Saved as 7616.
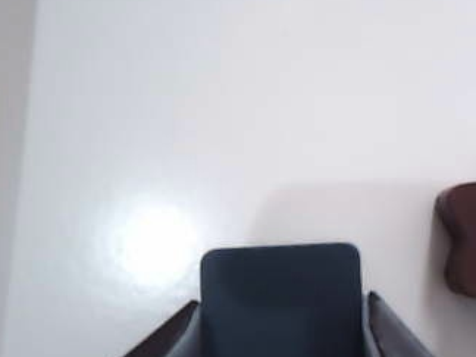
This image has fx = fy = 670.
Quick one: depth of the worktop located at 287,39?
The depth of the worktop located at 287,39 is 147 mm.

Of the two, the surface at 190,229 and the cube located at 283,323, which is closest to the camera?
Out of the surface at 190,229 and the cube located at 283,323, closest to the camera is the cube located at 283,323.

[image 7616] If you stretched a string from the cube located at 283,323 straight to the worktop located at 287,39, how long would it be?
Straight-line distance, the cube located at 283,323 to the worktop located at 287,39: 62 mm.

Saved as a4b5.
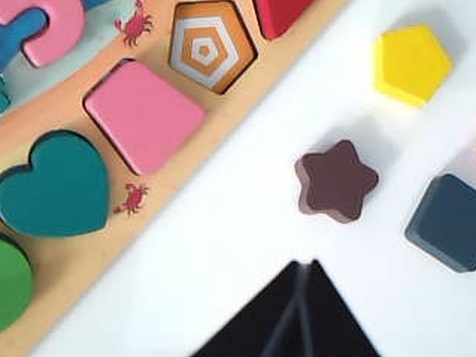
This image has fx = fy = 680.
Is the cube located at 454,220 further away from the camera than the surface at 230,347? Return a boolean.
true

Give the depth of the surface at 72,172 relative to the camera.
The distance between the lens and the surface at 72,172 is 238 mm.

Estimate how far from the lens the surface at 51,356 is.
Along the camera's viewing axis, the surface at 51,356 is 246 mm out.

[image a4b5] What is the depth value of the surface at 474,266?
The z-distance from the camera to the surface at 474,266 is 270 mm.

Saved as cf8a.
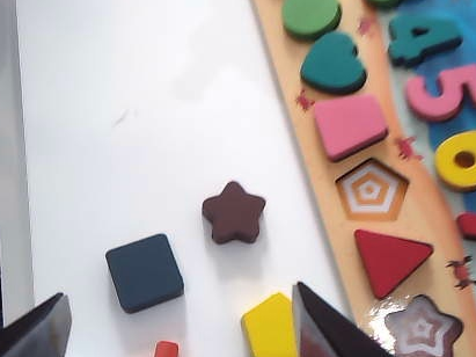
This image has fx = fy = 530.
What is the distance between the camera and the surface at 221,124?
The distance from the camera to the surface at 221,124 is 304 mm.

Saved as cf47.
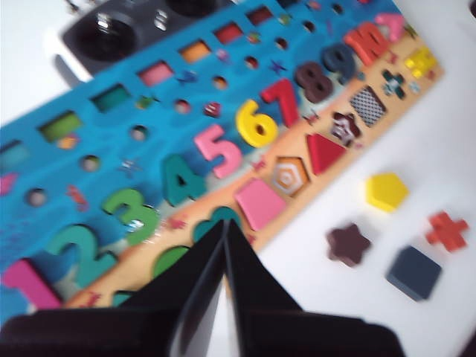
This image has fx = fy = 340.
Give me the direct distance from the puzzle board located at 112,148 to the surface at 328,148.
A straight line from the puzzle board located at 112,148 to the surface at 328,148 would be 170 mm long.

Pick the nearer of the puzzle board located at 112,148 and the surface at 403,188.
Of the puzzle board located at 112,148 and the surface at 403,188, the lower depth value goes to the puzzle board located at 112,148.

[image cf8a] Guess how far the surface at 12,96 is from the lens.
The camera sees the surface at 12,96 at a depth of 357 mm.

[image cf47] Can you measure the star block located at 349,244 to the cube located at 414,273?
A string stretched from the star block located at 349,244 to the cube located at 414,273 would measure 53 mm.

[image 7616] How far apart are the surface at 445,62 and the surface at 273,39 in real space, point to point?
A string stretched from the surface at 445,62 to the surface at 273,39 would measure 38 mm.

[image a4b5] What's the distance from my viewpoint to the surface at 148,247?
The estimated depth of the surface at 148,247 from the camera is 258 mm.

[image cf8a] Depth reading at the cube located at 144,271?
The camera sees the cube located at 144,271 at a depth of 256 mm.

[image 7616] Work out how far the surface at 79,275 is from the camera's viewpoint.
In camera coordinates, the surface at 79,275 has a depth of 150 mm.

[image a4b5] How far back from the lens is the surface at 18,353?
The surface at 18,353 is at a depth of 240 mm.

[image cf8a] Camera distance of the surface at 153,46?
Looking through the camera, the surface at 153,46 is about 322 mm away.

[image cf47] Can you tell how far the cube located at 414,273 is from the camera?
The camera is separated from the cube located at 414,273 by 259 mm.

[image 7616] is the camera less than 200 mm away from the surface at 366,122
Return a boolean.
true

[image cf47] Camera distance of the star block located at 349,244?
The star block located at 349,244 has a depth from the camera of 263 mm.

